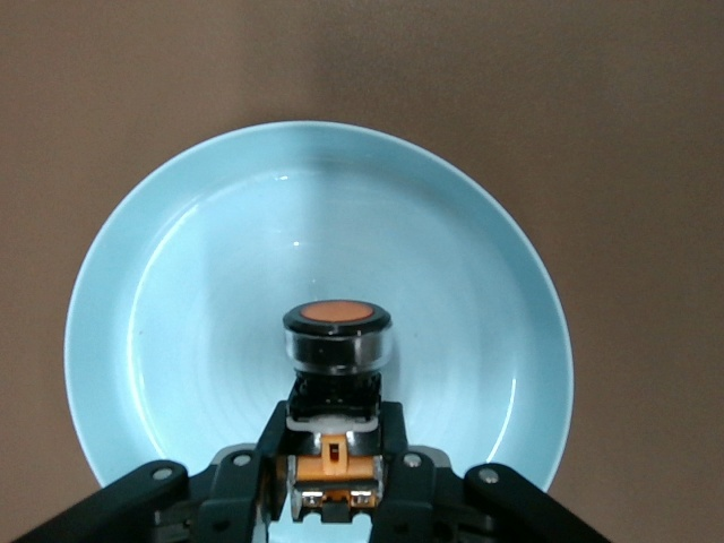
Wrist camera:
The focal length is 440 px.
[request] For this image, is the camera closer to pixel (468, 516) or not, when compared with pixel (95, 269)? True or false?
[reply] true
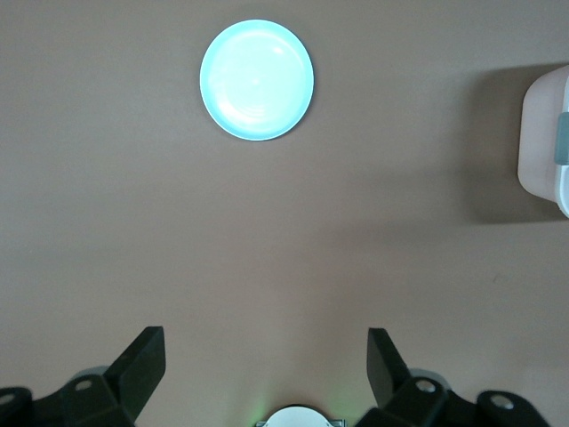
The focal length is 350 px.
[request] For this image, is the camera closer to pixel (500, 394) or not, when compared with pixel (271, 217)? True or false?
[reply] true
